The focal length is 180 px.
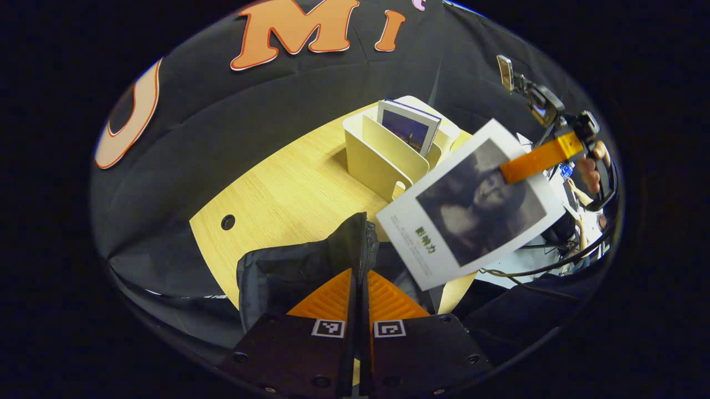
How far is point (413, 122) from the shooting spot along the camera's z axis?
0.37 metres

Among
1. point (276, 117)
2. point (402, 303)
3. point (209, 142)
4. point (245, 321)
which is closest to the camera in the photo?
point (402, 303)

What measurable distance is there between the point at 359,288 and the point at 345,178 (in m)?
0.45

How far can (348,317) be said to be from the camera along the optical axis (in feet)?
0.24

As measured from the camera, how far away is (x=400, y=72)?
1.964 feet

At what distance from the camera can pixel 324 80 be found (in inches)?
17.69

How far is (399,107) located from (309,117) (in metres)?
0.36

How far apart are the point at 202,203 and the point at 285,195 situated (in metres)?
0.33

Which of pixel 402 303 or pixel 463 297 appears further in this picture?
pixel 463 297

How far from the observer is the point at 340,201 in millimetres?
491

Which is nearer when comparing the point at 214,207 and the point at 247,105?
the point at 247,105

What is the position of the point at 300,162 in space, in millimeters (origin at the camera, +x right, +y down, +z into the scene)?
(-182, -161, 569)

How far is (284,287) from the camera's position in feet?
0.99

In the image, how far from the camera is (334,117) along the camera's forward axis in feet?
2.19

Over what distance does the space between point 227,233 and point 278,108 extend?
0.45 metres

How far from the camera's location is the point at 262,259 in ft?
1.07

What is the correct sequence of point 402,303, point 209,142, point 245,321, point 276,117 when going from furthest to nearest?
point 276,117
point 209,142
point 245,321
point 402,303

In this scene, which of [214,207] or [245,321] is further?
[214,207]

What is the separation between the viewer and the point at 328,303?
0.09 m

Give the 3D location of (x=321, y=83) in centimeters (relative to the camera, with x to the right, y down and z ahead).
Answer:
(-10.8, -45.5, 45.6)

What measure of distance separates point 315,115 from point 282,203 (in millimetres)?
392

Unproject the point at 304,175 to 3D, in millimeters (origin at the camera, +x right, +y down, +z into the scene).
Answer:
(-156, -99, 537)

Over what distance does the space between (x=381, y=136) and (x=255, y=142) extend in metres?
0.39
